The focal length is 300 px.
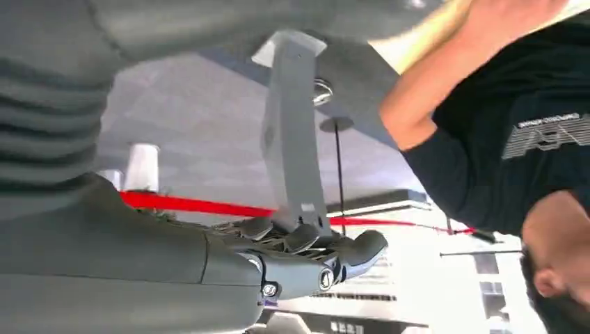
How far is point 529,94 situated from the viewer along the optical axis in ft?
2.253

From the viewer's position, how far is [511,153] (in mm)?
701

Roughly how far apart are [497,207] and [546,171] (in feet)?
0.427

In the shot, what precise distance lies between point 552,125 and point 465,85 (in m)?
0.209

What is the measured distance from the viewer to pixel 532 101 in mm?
689

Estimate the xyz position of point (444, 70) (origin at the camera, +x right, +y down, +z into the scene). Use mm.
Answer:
(248, -164, 498)

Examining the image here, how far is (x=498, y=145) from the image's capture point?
701 mm

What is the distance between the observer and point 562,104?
0.681m

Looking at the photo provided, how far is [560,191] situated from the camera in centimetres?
67.4

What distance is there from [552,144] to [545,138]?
2.1cm

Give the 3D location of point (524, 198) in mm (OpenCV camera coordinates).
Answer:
(536, 69, 697)

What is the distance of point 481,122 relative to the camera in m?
0.708

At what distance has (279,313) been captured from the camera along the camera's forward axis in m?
7.021

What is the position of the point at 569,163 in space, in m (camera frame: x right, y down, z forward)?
(0.626, -0.014, 0.680)

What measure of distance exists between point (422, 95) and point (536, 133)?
0.370 meters

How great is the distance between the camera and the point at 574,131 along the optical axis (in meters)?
0.679

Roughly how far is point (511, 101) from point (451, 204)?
0.276m

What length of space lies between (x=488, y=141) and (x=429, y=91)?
11.20 inches
